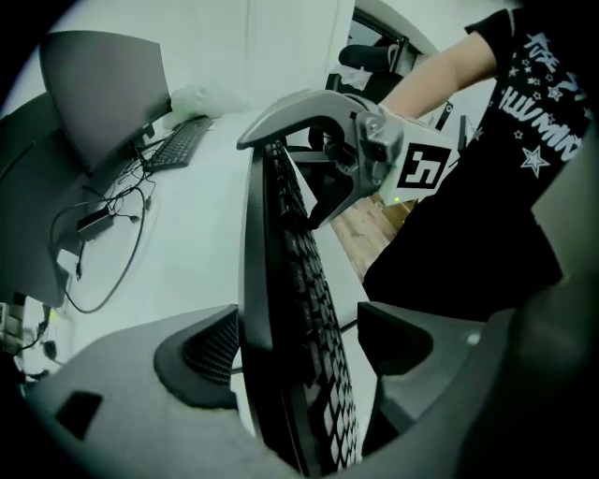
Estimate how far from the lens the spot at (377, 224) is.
137.0 centimetres
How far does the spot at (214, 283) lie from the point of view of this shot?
16.5 centimetres
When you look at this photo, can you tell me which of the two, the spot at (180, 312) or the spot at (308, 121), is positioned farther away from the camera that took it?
The spot at (180, 312)
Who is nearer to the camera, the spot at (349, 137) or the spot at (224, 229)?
The spot at (349, 137)
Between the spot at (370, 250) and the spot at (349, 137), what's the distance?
121.0 centimetres
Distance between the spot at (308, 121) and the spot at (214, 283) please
21.6 centimetres
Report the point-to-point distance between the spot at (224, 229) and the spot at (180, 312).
13.6 centimetres
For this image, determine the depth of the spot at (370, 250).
116.8 centimetres
